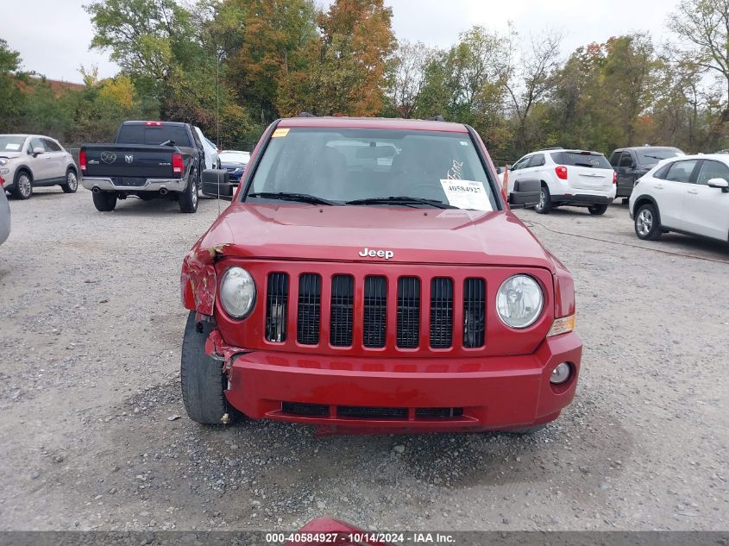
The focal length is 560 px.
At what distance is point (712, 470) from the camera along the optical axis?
2.97m

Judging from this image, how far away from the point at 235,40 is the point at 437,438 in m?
44.3

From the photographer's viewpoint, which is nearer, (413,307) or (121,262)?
(413,307)

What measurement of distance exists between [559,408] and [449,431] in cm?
53

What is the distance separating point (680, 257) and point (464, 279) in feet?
26.5

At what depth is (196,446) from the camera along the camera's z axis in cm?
304

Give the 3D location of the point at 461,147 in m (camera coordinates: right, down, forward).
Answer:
(0.69, -0.91, 4.00)

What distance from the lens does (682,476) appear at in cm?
292

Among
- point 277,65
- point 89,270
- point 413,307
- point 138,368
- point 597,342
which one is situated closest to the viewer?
point 413,307

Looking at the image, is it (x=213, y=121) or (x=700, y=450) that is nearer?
(x=700, y=450)

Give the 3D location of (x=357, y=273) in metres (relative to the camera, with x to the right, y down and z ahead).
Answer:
(-0.03, 0.00, 2.40)

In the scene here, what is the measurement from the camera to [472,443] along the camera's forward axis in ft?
10.4

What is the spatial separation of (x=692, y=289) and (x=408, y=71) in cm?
3857

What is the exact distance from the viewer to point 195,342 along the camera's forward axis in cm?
282

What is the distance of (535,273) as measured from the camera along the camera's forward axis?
250 cm

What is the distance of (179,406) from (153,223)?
8149 millimetres

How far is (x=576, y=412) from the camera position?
3586 mm

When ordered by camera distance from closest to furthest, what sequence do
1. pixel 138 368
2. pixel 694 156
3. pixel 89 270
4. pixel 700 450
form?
pixel 700 450 → pixel 138 368 → pixel 89 270 → pixel 694 156

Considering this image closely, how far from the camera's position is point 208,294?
255 centimetres

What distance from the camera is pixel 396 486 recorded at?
2.75m

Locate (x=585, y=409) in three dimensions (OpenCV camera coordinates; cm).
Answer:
(144, 89, 364)

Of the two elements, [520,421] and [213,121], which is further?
[213,121]

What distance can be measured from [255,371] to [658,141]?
114ft
